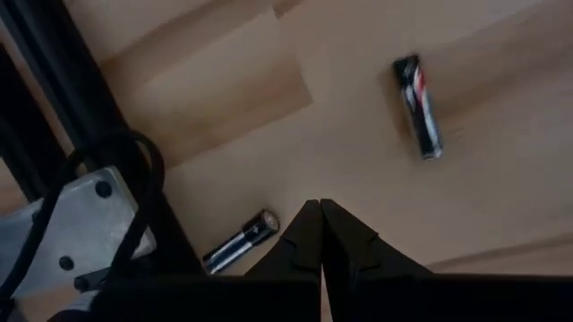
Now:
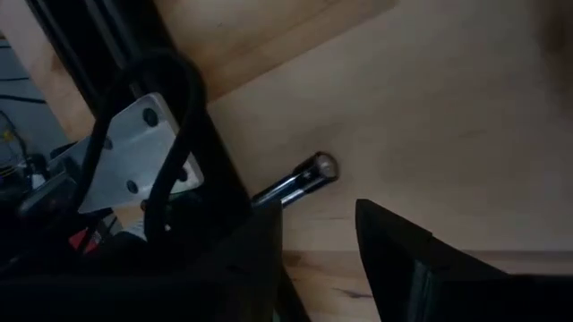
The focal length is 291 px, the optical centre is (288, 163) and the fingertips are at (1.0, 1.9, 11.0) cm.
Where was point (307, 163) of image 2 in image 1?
[254, 219]
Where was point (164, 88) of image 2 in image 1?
[119, 162]
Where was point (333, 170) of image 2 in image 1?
[276, 223]
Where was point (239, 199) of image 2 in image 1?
[187, 259]
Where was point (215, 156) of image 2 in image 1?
[165, 221]
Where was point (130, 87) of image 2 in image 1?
[82, 162]
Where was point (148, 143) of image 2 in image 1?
[98, 213]
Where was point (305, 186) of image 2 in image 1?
[254, 240]
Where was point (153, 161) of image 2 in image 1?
[103, 231]
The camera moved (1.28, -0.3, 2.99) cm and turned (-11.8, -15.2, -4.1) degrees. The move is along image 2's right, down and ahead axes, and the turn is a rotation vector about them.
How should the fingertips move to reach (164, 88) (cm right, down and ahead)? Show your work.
In image 1: (119, 162)
Lens distortion: small
Corrected for the turn = (119, 162) rotated by (11.8, 15.2, 4.1) degrees = (210, 96)
Shift in x = 210 - 164 = 46 px
Pixels from centre = 210 - 288 = -78 px
Depth = (focal length * move right - pixels from centre * move ahead) / shift = (291 * 1.28 - (-78) * 2.99) / 46 = (372.48 - (-233.22)) / 46 = 605.7 / 46 = 13.2 cm
Right of the camera = (x - centre x) * depth / focal length = (164 - 288) * 13.2 / 291 = -5.6 cm
Down from the camera = (y - centre y) * depth / focal length = (88 - 163) * 13.2 / 291 = -3.4 cm
From the fingertips = (right, down, depth) - fingertips = (-5.6, -3.4, 13.2) - (1.0, 1.9, 11.0) = (-6.6, -5.3, 2.2) cm
Between the fingers? no
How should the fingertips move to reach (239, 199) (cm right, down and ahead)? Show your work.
In image 1: (187, 259)
Lens distortion: small
Corrected for the turn = (187, 259) rotated by (11.8, 15.2, 4.1) degrees = (267, 188)
Shift in x = 267 - 239 = 28 px
Pixels from centre = 267 - 288 = -21 px
Depth = (focal length * move right - pixels from centre * move ahead) / shift = (291 * 1.28 - (-21) * 2.99) / 28 = (372.48 - (-62.79)) / 28 = 435.27 / 28 = 15.5 cm
Right of the camera = (x - centre x) * depth / focal length = (239 - 288) * 15.5 / 291 = -2.6 cm
Down from the camera = (y - centre y) * depth / focal length = (199 - 163) * 15.5 / 291 = 1.9 cm
From the fingertips = (right, down, depth) - fingertips = (-2.6, 1.9, 15.5) - (1.0, 1.9, 11.0) = (-3.6, 0.0, 4.5) cm
Between the fingers? no
